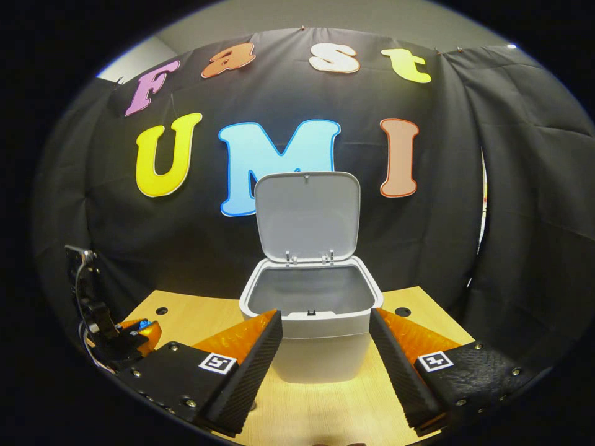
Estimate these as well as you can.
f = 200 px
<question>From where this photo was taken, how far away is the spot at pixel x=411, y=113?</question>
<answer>48.6 cm</answer>
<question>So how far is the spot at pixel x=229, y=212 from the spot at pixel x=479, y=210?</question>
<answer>87.3 cm</answer>
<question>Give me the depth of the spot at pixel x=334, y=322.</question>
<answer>21.2 cm</answer>
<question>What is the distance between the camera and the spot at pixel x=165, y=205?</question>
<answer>54.5 cm</answer>
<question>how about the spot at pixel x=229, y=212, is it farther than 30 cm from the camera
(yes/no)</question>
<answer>yes</answer>
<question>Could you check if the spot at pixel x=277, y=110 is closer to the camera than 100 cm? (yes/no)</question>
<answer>yes</answer>
